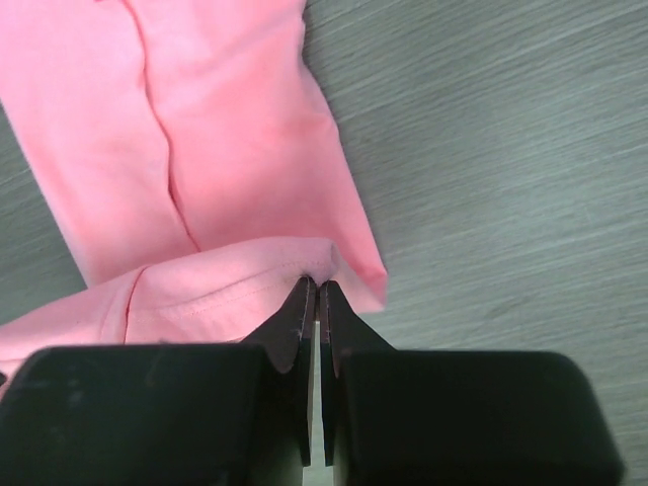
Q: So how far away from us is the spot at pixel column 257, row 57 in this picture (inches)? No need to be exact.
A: 9 inches
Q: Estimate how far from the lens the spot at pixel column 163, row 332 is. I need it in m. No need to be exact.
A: 0.18 metres
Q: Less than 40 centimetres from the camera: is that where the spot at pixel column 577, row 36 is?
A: Yes
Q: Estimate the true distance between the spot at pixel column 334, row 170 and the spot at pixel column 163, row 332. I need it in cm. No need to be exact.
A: 13 centimetres
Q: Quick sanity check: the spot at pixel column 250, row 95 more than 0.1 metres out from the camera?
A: Yes
